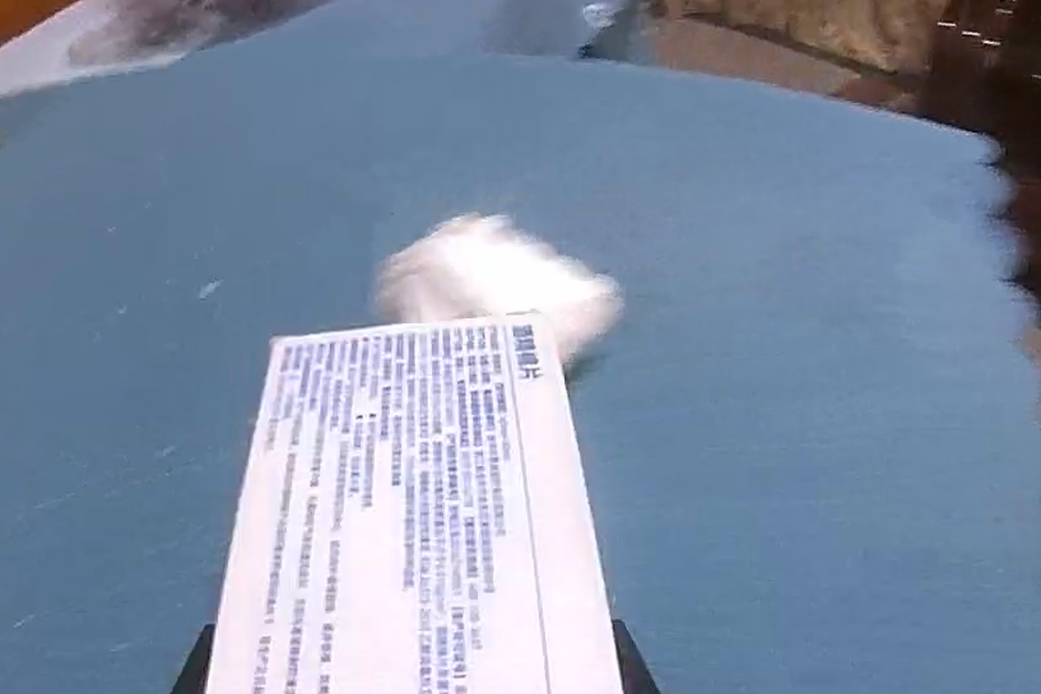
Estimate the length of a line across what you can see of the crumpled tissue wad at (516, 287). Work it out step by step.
Actual size ≈ 6.5 cm
Endpoints: (390, 254), (620, 314)
Apparent size = √((620 − 390)² + (314 − 254)²) = 238 px
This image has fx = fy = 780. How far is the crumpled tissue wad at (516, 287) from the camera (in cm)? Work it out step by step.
Distance from the camera = focal length × actual size ÷ apparent size = 780 × 6.5 ÷ 238 = 21.3 cm
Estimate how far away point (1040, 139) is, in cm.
75.7
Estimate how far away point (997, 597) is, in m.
0.154
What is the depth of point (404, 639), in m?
0.102
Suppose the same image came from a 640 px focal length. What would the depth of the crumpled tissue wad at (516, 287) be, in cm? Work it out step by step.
Distance from the camera = focal length × actual size ÷ apparent size = 640 × 6.5 ÷ 238 = 17.5 cm
